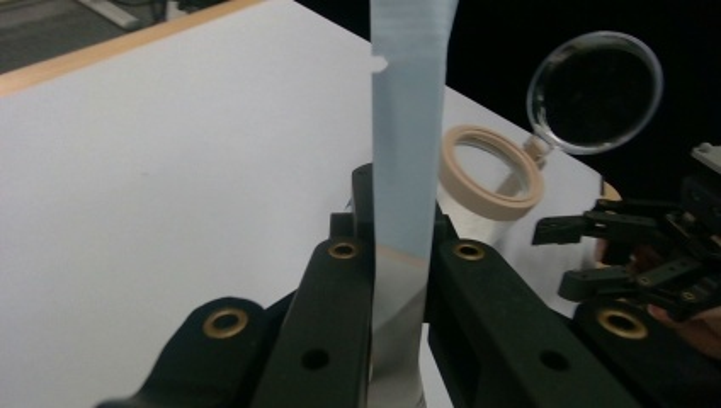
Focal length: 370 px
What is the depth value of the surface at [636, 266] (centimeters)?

29.4 cm

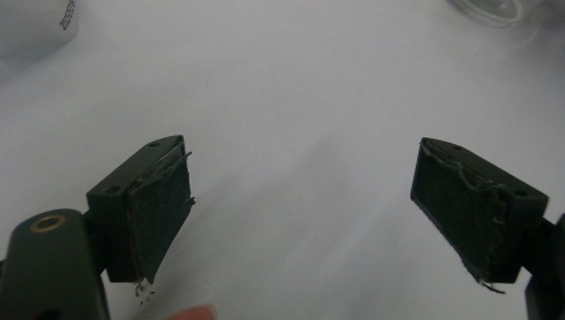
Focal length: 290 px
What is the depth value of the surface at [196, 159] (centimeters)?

13.0 cm

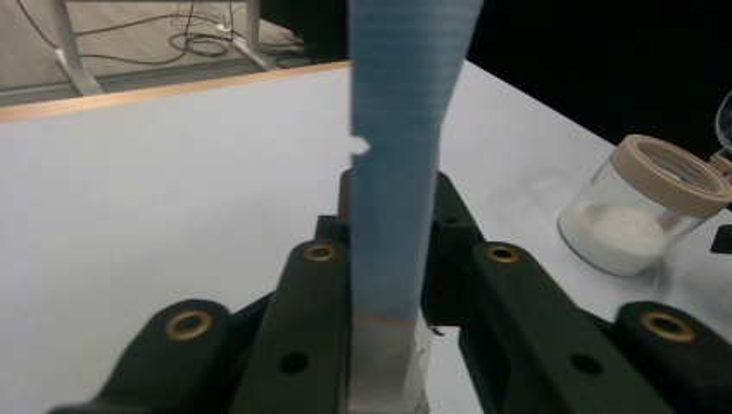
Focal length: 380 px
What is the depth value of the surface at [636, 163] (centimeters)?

27.1 cm

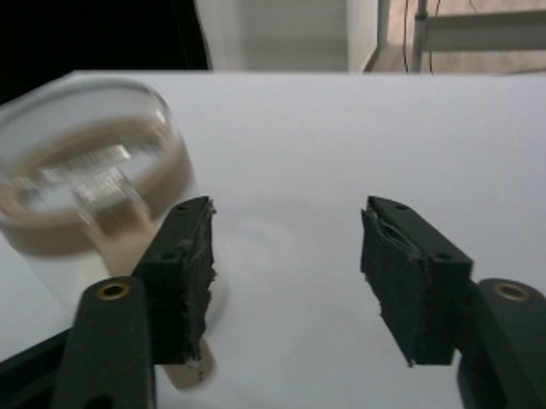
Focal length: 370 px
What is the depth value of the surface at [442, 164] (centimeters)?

27.3 cm

